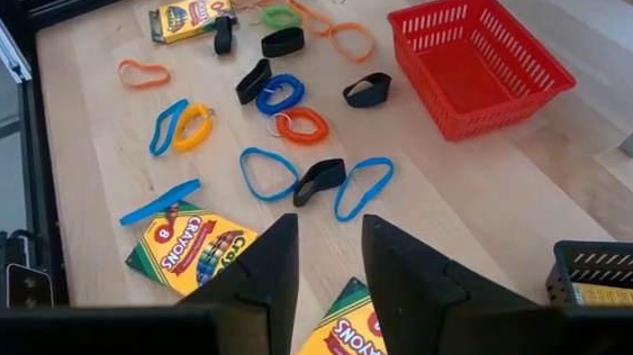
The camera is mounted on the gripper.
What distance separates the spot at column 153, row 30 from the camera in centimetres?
Approximately 47 cm
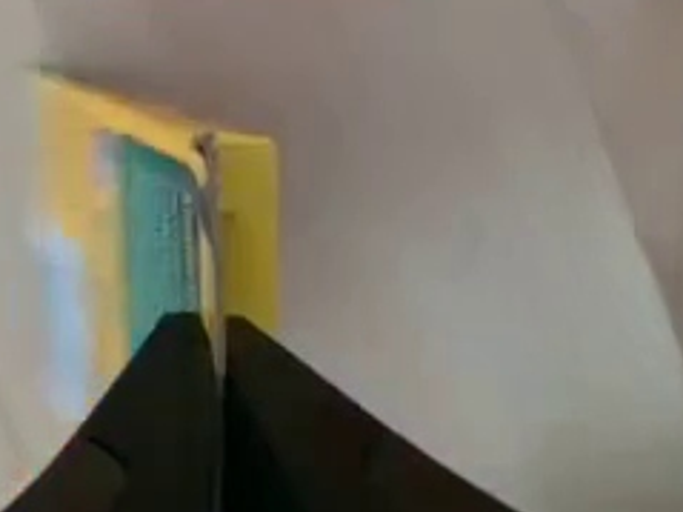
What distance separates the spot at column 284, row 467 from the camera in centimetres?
Approximately 7 cm
